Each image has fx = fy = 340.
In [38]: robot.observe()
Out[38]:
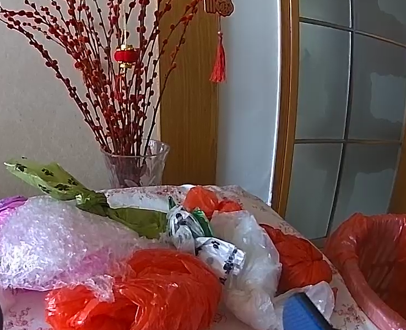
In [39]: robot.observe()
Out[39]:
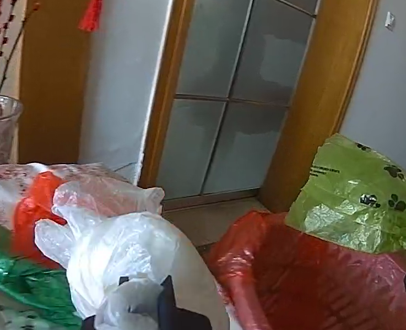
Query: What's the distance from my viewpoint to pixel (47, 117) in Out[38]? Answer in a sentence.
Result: It's 0.835 meters away.
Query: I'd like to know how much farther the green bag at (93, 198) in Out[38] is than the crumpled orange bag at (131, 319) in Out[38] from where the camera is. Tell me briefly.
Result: Just about 0.120 meters.
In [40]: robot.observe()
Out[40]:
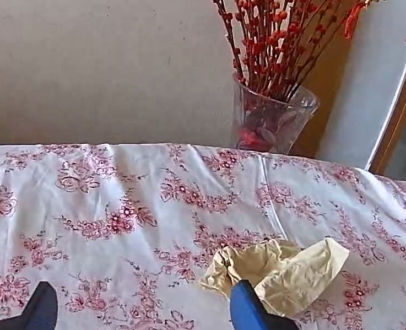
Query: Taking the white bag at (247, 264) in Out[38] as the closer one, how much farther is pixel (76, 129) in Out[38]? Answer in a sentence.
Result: The gap is 0.585 meters.
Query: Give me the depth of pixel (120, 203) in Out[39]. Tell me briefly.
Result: 0.155 meters or so.
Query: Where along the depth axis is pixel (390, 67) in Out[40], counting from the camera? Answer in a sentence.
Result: I'd estimate 0.765 meters.
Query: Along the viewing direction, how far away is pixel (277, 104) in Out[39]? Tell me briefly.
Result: Looks like 1.710 meters.
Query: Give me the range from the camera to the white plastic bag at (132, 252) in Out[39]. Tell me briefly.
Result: 0.119 meters or so.
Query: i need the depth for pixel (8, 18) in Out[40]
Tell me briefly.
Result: Looks like 0.601 meters.
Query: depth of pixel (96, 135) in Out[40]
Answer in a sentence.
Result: It's about 0.792 meters away.
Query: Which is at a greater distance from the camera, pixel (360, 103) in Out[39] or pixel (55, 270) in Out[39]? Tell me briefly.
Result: Farther: pixel (360, 103) in Out[39]
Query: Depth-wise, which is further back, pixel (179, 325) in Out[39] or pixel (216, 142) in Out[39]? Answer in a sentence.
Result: It's pixel (216, 142) in Out[39].
